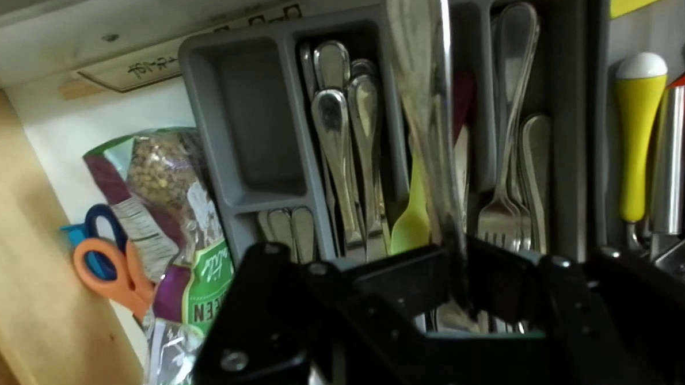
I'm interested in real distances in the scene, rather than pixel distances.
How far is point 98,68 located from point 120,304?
0.652 ft

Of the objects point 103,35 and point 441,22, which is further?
point 103,35

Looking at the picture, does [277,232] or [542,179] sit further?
[277,232]

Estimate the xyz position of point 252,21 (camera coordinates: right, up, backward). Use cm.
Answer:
(-6.3, 12.1, -30.3)

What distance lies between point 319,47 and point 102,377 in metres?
0.328

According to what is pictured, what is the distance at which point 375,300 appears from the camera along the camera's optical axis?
0.325 feet

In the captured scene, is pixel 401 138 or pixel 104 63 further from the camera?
pixel 104 63

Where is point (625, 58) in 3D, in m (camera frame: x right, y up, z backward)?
(0.188, 0.089, -0.276)

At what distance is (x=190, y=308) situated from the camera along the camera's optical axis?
0.279 meters

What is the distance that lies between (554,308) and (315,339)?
0.190 feet

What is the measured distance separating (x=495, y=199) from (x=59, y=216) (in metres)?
0.355

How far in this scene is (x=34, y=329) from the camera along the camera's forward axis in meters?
0.317

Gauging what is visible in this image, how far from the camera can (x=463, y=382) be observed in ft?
0.236

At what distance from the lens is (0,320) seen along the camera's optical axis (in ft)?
0.968

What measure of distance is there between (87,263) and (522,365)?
379mm

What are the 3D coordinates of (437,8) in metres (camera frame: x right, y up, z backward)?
(0.027, 0.052, -0.119)

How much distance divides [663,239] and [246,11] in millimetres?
328

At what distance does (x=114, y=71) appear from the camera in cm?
32.4

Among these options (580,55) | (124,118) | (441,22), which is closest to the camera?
(441,22)

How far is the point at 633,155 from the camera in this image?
0.932ft

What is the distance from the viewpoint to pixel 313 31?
274 mm

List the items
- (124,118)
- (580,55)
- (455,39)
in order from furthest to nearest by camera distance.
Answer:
(124,118) → (455,39) → (580,55)

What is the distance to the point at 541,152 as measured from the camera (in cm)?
30.1
